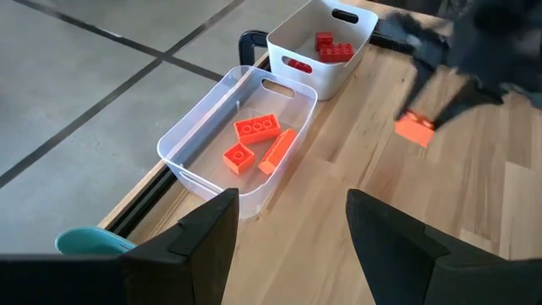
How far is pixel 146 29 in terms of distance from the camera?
215.9 cm

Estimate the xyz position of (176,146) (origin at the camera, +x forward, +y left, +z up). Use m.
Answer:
(0.370, 0.130, 0.012)

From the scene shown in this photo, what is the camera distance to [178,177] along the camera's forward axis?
362 mm

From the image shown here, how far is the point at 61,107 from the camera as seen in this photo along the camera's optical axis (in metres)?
1.640

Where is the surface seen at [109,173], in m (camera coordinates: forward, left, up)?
(1.359, 0.814, -0.091)

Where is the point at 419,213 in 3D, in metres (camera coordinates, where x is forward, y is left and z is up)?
(0.358, -0.193, -0.077)

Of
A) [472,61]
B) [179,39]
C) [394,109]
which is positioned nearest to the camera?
[472,61]

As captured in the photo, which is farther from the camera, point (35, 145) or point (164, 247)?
point (35, 145)

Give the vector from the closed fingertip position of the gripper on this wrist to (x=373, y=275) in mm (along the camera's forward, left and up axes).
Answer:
(-22, -22, -20)

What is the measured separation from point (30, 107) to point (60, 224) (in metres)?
0.903

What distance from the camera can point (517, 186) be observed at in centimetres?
38.0

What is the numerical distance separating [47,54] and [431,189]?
2.558 meters

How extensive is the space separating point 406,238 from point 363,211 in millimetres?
23

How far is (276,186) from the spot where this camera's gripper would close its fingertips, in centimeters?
27.5

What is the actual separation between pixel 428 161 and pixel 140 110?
1.604 meters

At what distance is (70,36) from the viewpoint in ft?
6.923

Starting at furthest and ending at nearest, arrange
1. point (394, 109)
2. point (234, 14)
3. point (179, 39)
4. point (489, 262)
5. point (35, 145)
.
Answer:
point (234, 14) → point (179, 39) → point (35, 145) → point (394, 109) → point (489, 262)

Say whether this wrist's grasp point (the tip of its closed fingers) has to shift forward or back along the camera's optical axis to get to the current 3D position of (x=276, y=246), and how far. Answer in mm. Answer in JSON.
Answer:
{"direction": "forward", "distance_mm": 225}

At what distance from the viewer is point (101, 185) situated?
4.330 feet

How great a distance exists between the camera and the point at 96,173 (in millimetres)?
1359

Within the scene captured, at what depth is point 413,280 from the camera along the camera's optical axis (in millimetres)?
68

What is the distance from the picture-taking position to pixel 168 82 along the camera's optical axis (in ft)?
5.792

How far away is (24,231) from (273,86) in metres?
1.378

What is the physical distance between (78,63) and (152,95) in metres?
0.708

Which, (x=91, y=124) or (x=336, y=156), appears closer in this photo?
(x=336, y=156)

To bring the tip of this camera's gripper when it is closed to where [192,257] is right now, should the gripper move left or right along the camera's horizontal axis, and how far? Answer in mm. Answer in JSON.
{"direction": "left", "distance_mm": 27}

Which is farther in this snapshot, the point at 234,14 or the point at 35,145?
the point at 234,14
